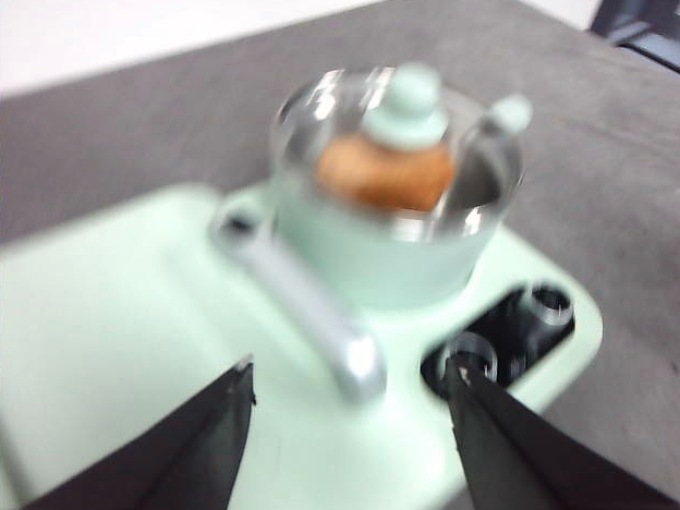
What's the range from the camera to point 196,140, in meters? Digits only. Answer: 0.515
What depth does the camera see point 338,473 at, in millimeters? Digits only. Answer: 229
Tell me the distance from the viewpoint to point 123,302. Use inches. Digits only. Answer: 10.9
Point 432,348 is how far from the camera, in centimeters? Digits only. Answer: 31.4
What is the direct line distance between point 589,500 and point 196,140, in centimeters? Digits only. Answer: 50.8
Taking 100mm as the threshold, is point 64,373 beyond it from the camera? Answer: yes
